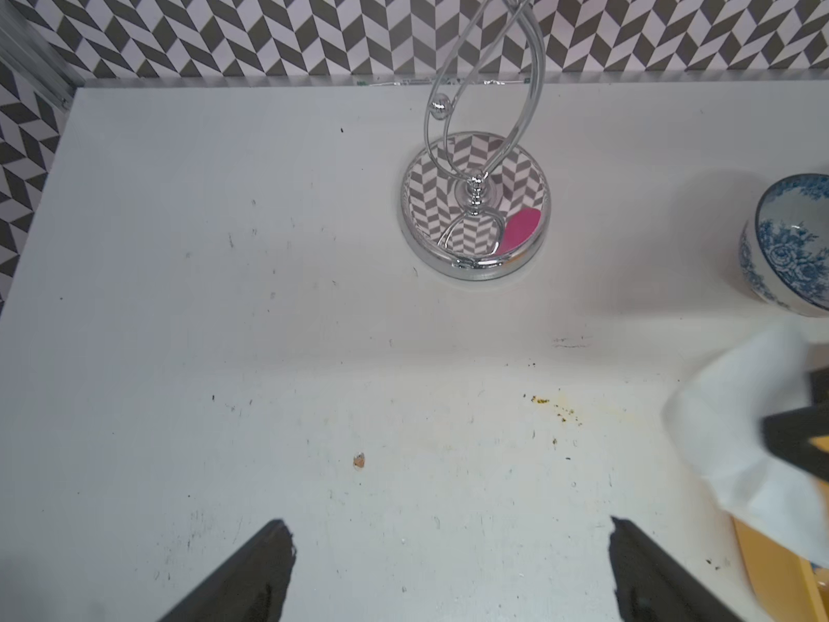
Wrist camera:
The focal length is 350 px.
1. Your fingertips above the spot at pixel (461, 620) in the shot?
yes
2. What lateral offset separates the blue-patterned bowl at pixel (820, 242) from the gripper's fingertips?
14.2 in to the right
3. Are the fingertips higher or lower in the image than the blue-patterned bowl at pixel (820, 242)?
lower
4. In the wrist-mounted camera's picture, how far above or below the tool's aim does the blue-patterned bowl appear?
0.4 in up
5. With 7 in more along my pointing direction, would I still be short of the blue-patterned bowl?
yes
